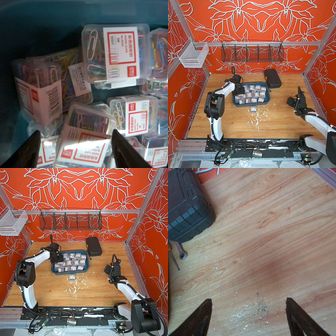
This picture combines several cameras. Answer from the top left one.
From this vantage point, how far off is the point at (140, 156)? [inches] I'd estimate 2.7 inches.
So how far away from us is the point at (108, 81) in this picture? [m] Depth: 0.094 metres.
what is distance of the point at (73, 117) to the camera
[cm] Roughly 9.5 centimetres from the viewpoint.
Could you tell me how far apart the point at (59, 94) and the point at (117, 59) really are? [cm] About 6.4 centimetres, straight-line.
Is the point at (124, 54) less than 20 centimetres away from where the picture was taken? Yes.
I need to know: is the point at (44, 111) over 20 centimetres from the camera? No.
